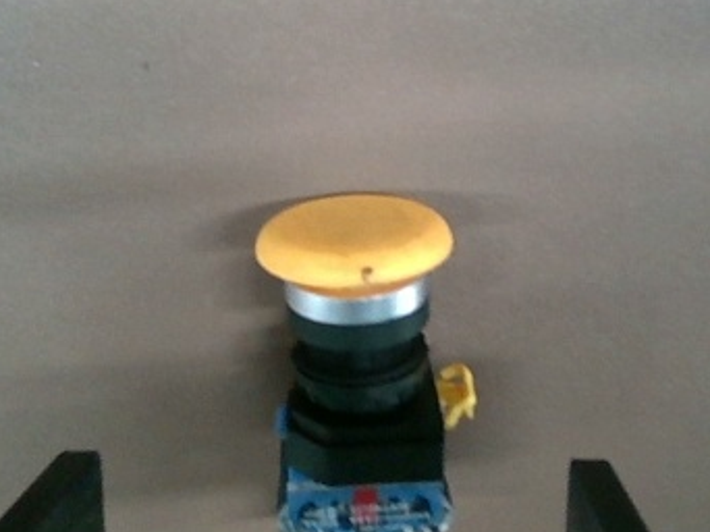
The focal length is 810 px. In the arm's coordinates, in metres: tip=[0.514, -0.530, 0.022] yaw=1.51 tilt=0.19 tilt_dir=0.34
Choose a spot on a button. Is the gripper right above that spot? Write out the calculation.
Button: at (358, 389)
Going straight down, the gripper lands at: (335, 504)
Error right in the picture ≈ 0.005 m
Error up in the picture ≈ 0.026 m
Picture right, in the arm's axes = (cos(yaw), sin(yaw)) = (cos(1.51), sin(1.51)) = (0.061, 0.998)
Picture up, in the arm's axes = (-sin(yaw), cos(yaw)) = (-0.998, 0.061)
Move = error right × picture right + error up × picture up = 0.005 × (0.061, 0.998) + 0.026 × (-0.998, 0.061) = (-0.026, 0.007) m
Goal = tip + move = (0.514, -0.530) + (-0.026, 0.007) = (0.488, -0.523) m
Distance to move = √((-0.026)² + 0.007²) = 0.027 m
Lined up (within 0.02 m)? 0.027 ≥ 0.02, so no
